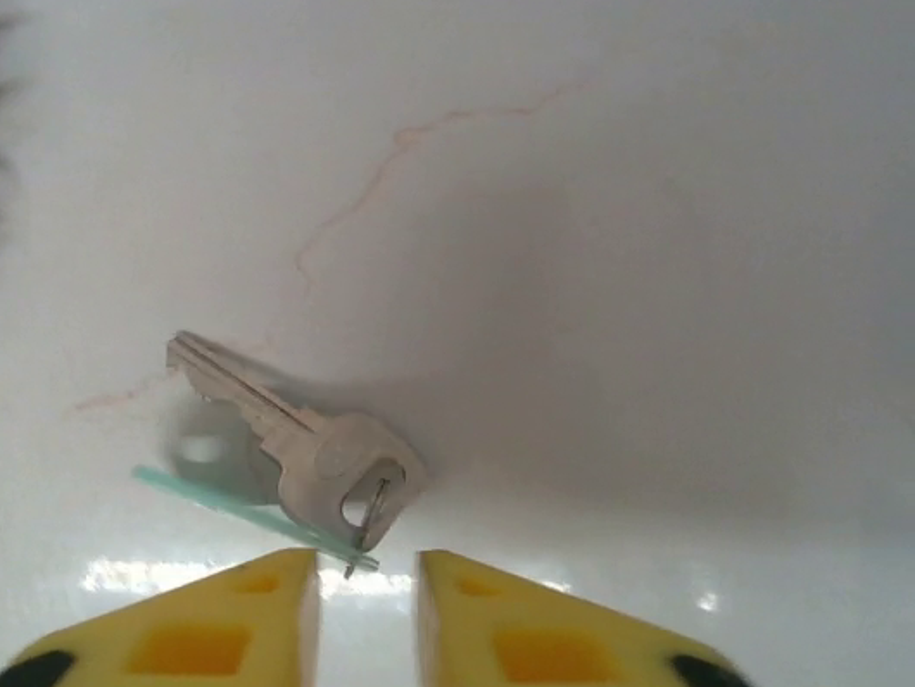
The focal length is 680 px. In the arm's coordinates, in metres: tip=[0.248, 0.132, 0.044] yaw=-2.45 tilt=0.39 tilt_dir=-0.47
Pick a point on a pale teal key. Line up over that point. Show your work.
Pale teal key: at (299, 439)
Going straight down, the gripper lands at: (395, 505)
Offset right in the picture ≈ -0.019 m
Offset up in the picture ≈ 0.012 m
Picture right, in the arm's axes = (cos(yaw), sin(yaw)) = (cos(-2.45), sin(-2.45)) = (-0.770, -0.638)
Picture up, in the arm's axes = (-sin(yaw), cos(yaw)) = (0.638, -0.770)
Move = offset right × picture right + offset up × picture up = -0.019 × (-0.770, -0.638) + 0.012 × (0.638, -0.770) = (0.022, 0.003) m
Goal = tip + move = (0.248, 0.132) + (0.022, 0.003) = (0.270, 0.135) m
Distance to move = √(0.022² + 0.003²) = 0.022 m
Lined up already (within 0.02 m)? 0.022 ≥ 0.02, so no
